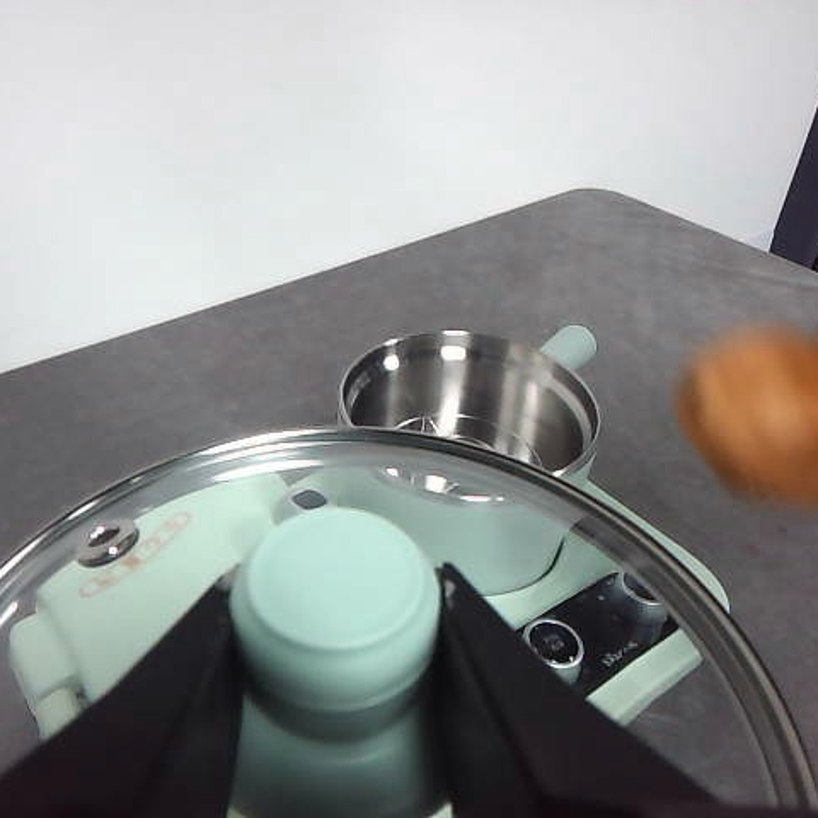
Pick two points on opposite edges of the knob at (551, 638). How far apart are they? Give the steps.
Physical span ≈ 3.4 cm
Opposite edges: (533, 620), (580, 667)
Span in pixels = √((580 - 533)² + (667 - 620)²) = 66 px
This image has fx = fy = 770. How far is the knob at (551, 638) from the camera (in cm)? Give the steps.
Depth = focal length × physical span / span in pixels = 770 × 3.4 / 66 = 39.7 cm
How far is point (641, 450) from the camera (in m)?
0.656
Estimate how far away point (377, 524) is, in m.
0.121
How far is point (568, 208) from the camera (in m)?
1.053
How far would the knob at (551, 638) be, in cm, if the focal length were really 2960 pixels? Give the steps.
Depth = focal length × physical span / span in pixels = 2960 × 3.4 / 66 = 152.5 cm
